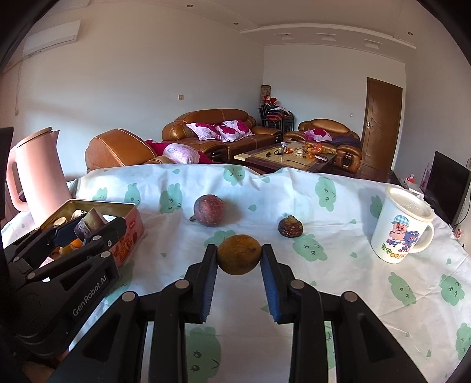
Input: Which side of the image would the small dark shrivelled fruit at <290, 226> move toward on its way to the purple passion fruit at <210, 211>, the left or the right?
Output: left
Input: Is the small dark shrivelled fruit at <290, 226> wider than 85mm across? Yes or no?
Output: No.
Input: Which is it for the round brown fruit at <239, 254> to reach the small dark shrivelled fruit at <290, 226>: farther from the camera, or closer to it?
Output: farther
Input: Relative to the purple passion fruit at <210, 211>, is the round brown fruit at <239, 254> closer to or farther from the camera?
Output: closer
